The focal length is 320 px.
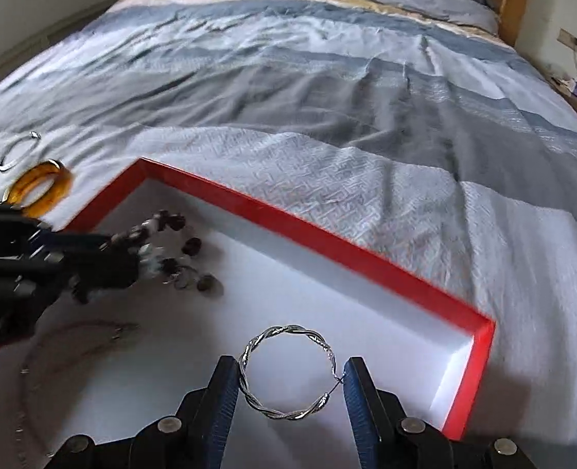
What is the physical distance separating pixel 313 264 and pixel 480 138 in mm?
240

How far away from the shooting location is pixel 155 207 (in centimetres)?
18.4

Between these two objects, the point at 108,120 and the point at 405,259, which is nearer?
the point at 405,259

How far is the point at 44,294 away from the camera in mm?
104

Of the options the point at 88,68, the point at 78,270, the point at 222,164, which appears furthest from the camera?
the point at 88,68

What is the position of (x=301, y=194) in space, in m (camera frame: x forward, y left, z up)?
(0.197, -0.008, 0.025)

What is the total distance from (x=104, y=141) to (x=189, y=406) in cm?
28.2

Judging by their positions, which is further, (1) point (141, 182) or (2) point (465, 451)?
(1) point (141, 182)

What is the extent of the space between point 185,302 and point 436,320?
0.121 m

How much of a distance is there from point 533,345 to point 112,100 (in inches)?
18.41

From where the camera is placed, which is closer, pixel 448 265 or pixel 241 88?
pixel 448 265

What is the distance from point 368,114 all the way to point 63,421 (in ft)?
1.053

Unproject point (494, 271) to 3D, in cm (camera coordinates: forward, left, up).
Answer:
(16.2, -12.4, -1.8)

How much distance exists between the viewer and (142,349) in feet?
0.453

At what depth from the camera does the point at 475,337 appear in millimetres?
108

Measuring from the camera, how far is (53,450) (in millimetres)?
101

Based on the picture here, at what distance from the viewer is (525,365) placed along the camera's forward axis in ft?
0.398

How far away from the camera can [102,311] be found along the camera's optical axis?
0.493ft

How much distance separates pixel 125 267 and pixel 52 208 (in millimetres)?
143

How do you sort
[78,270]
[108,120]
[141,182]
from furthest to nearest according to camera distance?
[108,120]
[141,182]
[78,270]

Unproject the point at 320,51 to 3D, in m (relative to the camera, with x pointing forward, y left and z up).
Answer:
(0.414, -0.045, 0.273)

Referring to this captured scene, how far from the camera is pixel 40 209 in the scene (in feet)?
0.688

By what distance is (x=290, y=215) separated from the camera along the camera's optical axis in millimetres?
140
